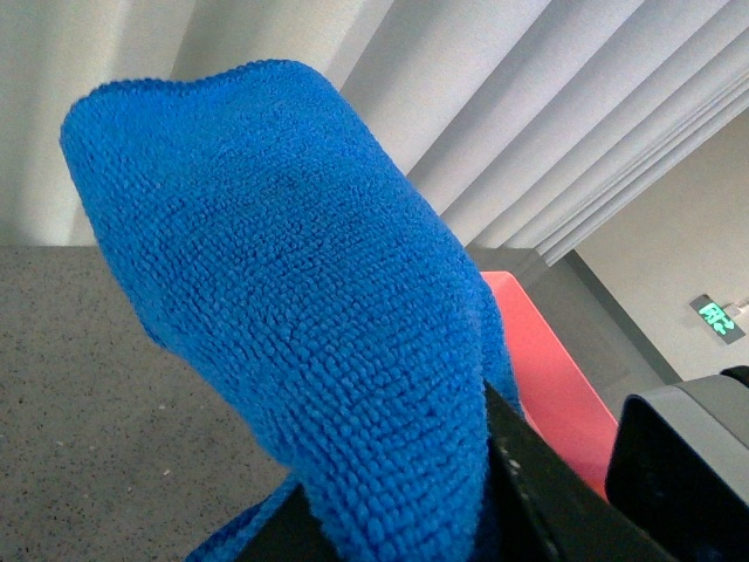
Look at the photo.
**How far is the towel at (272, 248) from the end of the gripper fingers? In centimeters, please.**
4.2

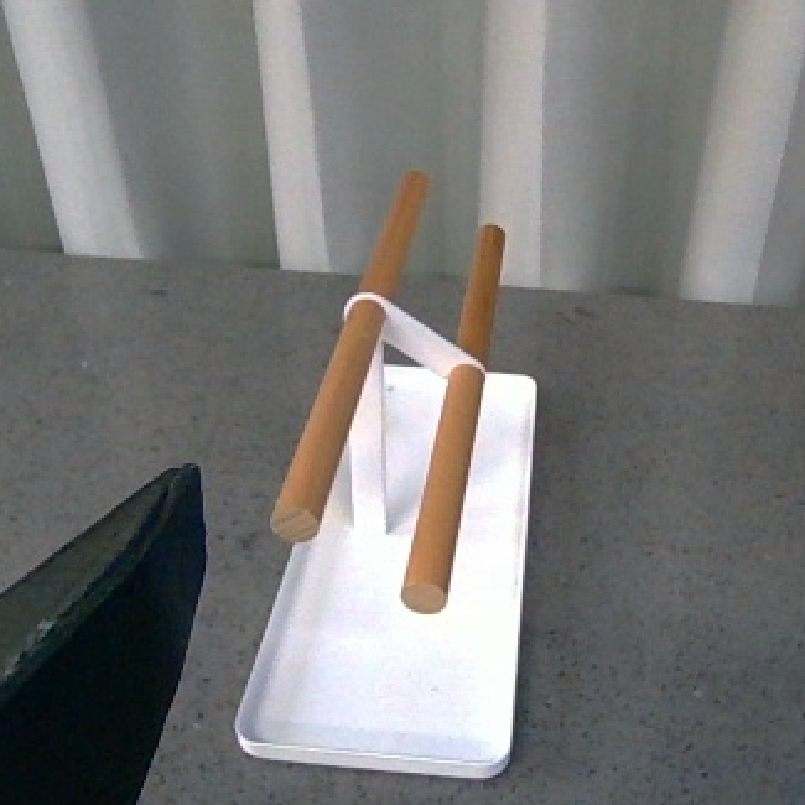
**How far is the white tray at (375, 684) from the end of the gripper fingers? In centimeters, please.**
33.7

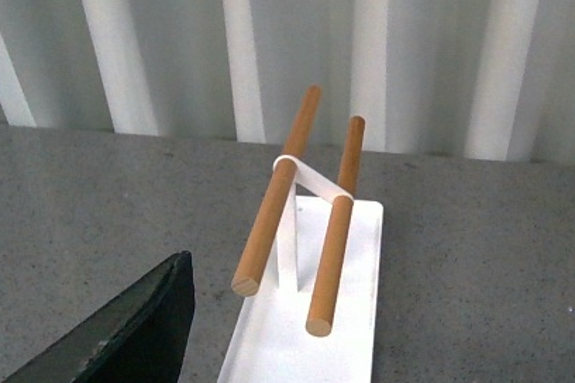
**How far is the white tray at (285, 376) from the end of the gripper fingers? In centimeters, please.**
33.9

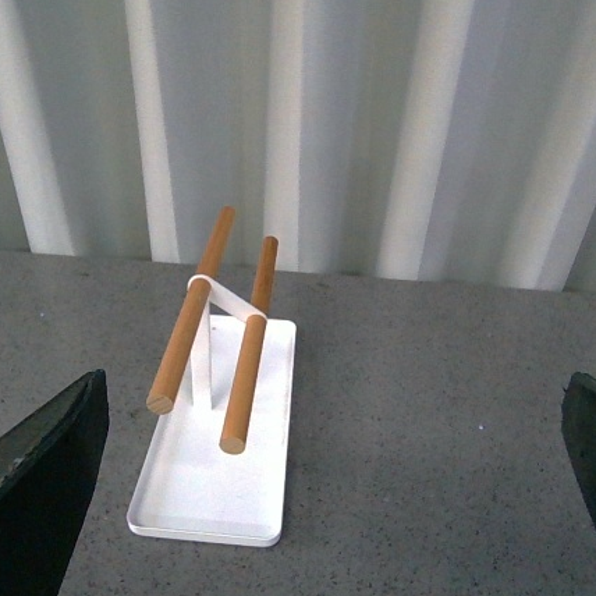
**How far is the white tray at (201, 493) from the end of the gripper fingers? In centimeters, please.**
33.9

